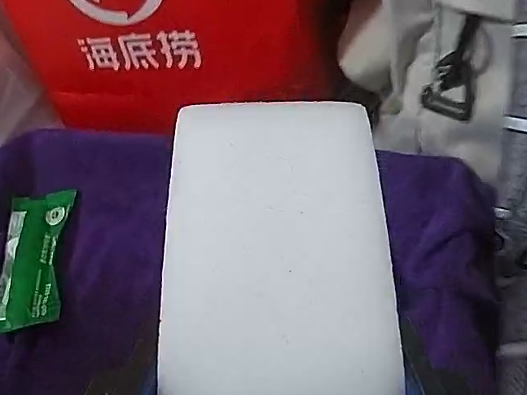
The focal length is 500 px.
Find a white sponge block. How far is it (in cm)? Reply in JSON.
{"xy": [280, 335], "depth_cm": 10.3}
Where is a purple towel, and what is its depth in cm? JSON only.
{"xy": [23, 376], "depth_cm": 25.2}
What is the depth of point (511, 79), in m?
0.208
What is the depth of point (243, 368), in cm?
10.0
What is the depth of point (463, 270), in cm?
23.5
